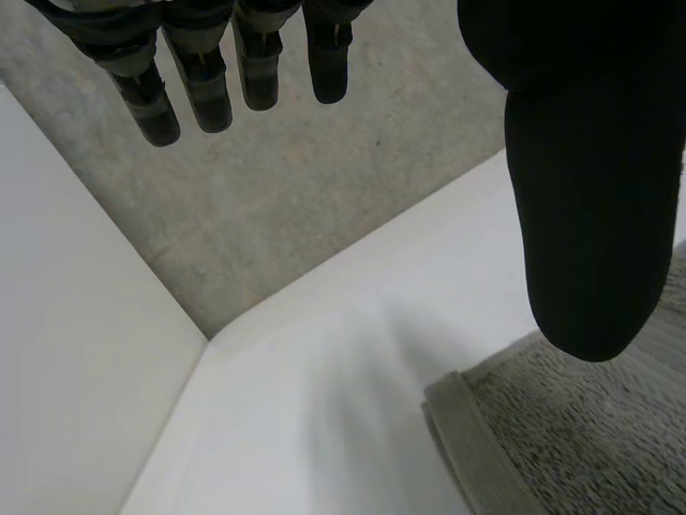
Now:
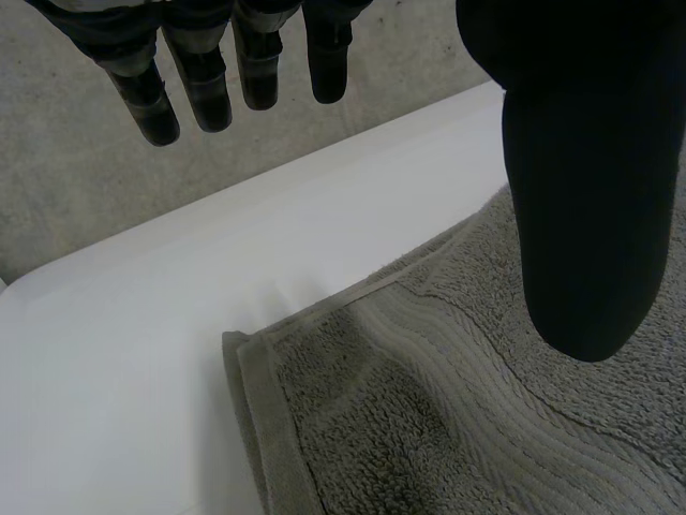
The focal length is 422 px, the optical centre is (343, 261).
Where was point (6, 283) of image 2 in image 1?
[208, 339]
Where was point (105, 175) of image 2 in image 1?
[281, 219]
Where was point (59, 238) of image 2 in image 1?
[247, 289]
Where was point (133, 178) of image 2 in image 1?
[307, 218]
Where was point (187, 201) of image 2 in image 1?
[362, 233]
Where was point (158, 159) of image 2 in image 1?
[329, 193]
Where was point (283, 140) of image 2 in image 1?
[459, 146]
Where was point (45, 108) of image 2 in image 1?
[224, 164]
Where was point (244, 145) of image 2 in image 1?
[417, 161]
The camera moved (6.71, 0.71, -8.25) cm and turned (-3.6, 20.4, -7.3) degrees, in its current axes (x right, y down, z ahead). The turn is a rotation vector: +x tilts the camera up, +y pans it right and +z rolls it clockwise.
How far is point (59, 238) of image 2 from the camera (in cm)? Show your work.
Same point in image 1: (247, 289)
Lens distortion: small
With the camera's turn undone = (247, 289) rotated by (3.6, -20.4, 7.3) degrees = (66, 239)
Shift in x = 66 - 59 = 7 px, too small to triangulate
Depth ~ 60.5 cm
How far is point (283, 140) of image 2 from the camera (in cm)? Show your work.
Same point in image 1: (459, 146)
Lens distortion: small
With the camera's turn undone = (459, 146) rotated by (3.6, -20.4, 7.3) degrees = (322, 128)
Shift in x = 322 - 283 = 39 px
Pixels from centre = 322 - 343 = -21 px
Depth = (focal length * move right - pixels from centre * move ahead) / shift = (422 * 6.71 - (-21) * (-8.25)) / 39 = (2831.62 - 173.25) / 39 = 2658.37 / 39 = 68.2 cm
